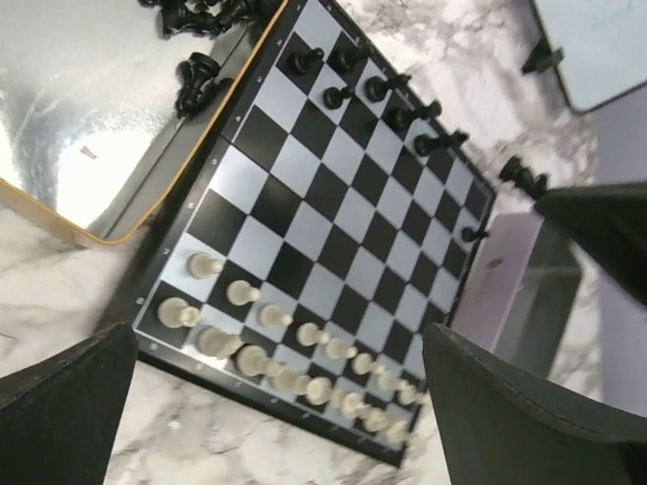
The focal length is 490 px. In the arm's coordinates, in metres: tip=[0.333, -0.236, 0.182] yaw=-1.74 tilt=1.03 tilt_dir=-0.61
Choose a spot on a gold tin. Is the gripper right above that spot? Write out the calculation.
Gold tin: pixel (25, 123)
Where the gripper would land: (130, 310)
Error right in the image ≈ -0.052 m
Error up in the image ≈ 0.099 m
Image right, in the arm's axes = (cos(yaw), sin(yaw)) = (cos(-1.74), sin(-1.74)) = (-0.168, -0.986)
Image up, in the arm's axes = (-sin(yaw), cos(yaw)) = (0.986, -0.168)
Move = error right * image right + error up * image up = -0.052 * (-0.168, -0.986) + 0.099 * (0.986, -0.168) = (0.106, 0.035) m
Target = tip + move = (0.333, -0.236) + (0.106, 0.035) = (0.439, -0.201) m
Length of the move = sqrt(0.106^2 + 0.035^2) = 0.112 m
Lined up (within 0.02 m)? 0.112 >= 0.02, so no
